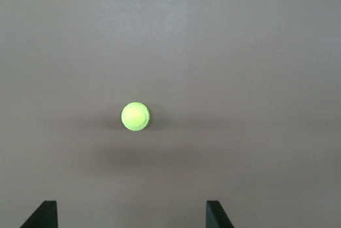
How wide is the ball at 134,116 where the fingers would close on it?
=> Approx. 67 millimetres
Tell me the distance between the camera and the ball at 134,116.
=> Approx. 573 millimetres
